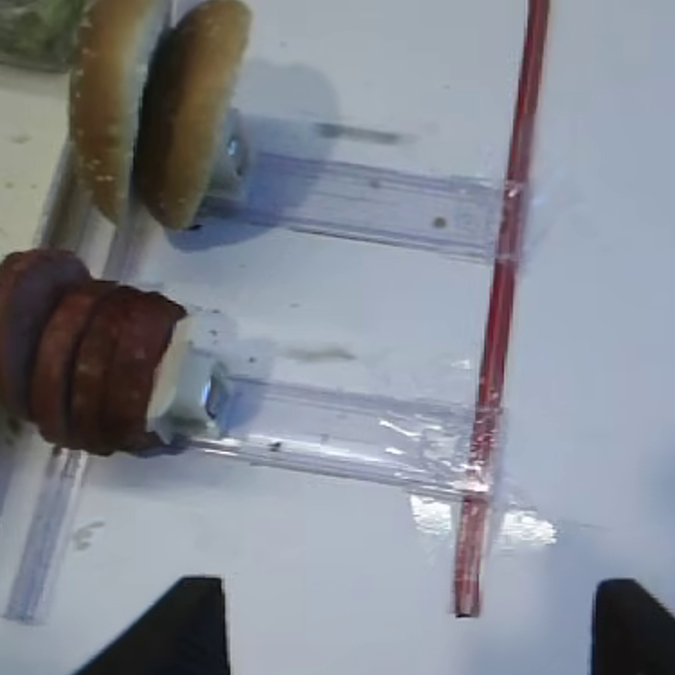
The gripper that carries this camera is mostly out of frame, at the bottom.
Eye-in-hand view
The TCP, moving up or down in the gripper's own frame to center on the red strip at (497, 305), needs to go 1.1 in down.
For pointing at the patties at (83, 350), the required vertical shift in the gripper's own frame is down.
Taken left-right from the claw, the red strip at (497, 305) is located 1.6 in right.
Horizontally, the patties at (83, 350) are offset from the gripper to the left.
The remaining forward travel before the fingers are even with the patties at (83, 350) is 7.8 in.
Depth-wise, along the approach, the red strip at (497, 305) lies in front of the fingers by 10.8 in.
